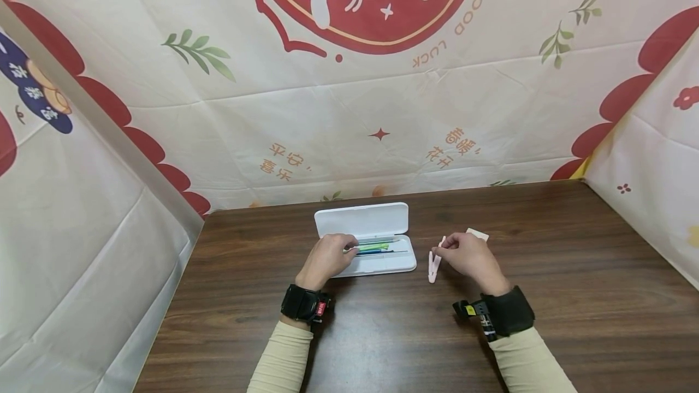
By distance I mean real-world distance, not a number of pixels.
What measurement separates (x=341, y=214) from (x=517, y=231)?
0.394 m

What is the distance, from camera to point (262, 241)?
64.1cm

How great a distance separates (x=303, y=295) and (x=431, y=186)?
449 millimetres

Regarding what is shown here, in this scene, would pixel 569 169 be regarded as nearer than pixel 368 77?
No

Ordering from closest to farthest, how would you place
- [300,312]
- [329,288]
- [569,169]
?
[300,312]
[329,288]
[569,169]

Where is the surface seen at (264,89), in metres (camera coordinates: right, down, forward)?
(-0.128, -0.204, 0.445)

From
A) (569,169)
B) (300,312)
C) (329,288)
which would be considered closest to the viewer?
(300,312)

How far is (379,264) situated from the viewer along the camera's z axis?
1.797 feet

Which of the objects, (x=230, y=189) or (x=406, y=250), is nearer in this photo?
(x=406, y=250)

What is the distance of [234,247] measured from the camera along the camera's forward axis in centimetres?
63.5

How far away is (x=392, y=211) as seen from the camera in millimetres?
557

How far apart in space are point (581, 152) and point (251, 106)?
2.417 ft

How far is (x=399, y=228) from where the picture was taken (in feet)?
1.891

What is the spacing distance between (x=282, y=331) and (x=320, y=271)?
113 millimetres

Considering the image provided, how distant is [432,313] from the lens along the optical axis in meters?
0.478

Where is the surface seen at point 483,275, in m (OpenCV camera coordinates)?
(0.218, 0.132, 0.391)

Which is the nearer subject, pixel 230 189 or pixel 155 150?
pixel 155 150

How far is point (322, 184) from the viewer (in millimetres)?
654

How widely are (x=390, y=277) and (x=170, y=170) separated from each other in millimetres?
572

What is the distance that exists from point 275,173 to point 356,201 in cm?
24.0

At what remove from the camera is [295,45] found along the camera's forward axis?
39.2cm

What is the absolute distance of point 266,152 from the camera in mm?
556

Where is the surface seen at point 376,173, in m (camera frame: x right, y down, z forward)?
(0.090, -0.061, 0.629)
